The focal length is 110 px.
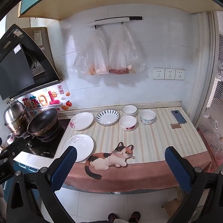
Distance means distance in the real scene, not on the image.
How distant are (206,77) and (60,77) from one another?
3.494ft

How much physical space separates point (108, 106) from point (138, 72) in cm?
36.3

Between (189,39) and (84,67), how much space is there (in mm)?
742

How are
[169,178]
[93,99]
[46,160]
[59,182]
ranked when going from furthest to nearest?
[93,99], [46,160], [169,178], [59,182]

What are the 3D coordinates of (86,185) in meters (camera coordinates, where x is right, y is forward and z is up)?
(-0.156, 0.500, -0.426)

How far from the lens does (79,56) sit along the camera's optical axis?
561 mm

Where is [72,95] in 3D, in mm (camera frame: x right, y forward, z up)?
(-321, 822, 134)

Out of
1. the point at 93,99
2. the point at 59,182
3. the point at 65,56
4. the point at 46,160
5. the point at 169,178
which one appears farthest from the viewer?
the point at 93,99

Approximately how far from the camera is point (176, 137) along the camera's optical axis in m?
0.55

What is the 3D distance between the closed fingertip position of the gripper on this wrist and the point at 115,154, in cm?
46.2

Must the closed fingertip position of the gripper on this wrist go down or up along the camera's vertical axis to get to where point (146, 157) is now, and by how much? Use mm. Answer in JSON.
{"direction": "down", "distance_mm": 198}

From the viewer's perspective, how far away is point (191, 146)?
47.3 centimetres

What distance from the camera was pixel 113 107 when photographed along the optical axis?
86.0 centimetres

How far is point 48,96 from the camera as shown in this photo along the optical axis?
0.84 meters

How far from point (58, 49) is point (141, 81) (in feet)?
2.11

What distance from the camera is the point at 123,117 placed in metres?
0.72

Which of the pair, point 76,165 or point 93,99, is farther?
point 93,99

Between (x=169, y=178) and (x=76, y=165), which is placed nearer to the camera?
(x=169, y=178)

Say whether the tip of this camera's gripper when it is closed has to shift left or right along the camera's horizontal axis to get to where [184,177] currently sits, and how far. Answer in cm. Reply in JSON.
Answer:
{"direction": "right", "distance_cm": 4.5}

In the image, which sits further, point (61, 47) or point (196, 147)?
point (61, 47)

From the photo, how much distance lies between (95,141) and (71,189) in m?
0.89

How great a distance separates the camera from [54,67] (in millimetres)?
668

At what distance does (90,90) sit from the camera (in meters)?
0.79

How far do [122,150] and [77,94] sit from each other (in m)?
0.55

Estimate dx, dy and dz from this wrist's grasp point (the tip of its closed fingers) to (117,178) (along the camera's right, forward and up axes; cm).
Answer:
(1.0, 30.7, -27.7)

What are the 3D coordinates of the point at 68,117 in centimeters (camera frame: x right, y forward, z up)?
(-39.2, 90.4, -5.1)

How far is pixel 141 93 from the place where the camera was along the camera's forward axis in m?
0.78
